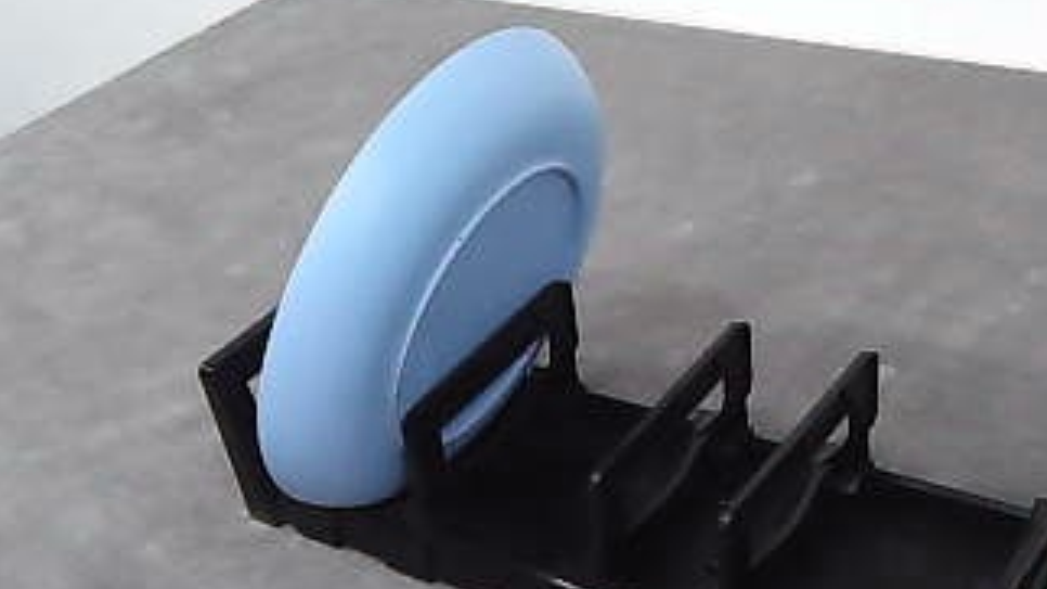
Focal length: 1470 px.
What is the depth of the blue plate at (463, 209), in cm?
53.1
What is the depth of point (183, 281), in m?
0.802
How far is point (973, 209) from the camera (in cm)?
72.6
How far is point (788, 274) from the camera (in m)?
0.708
